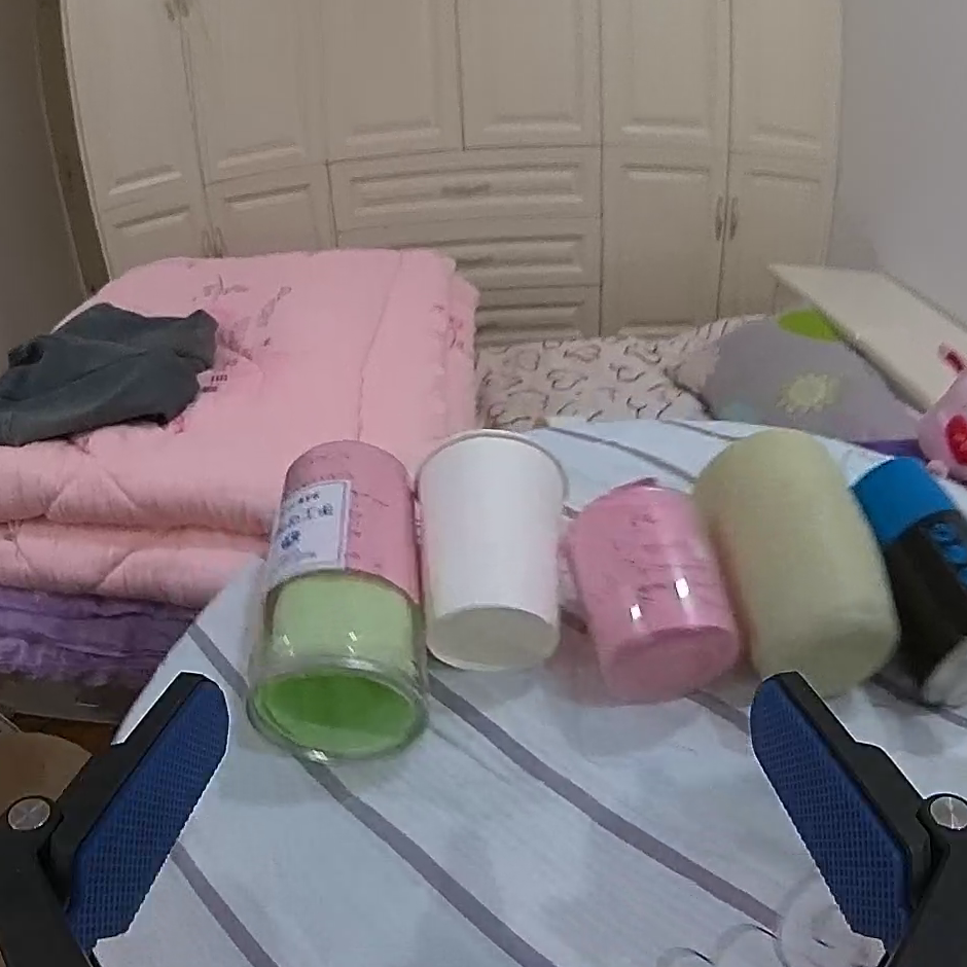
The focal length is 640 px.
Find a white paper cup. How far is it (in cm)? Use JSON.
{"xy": [490, 549], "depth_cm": 24.7}
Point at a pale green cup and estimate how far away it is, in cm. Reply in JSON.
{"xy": [793, 554], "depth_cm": 22.8}
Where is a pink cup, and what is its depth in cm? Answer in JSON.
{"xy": [649, 591], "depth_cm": 22.5}
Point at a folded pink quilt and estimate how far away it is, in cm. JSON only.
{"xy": [253, 405], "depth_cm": 81.1}
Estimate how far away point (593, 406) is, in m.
1.27
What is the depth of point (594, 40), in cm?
141.3
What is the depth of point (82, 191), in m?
2.66
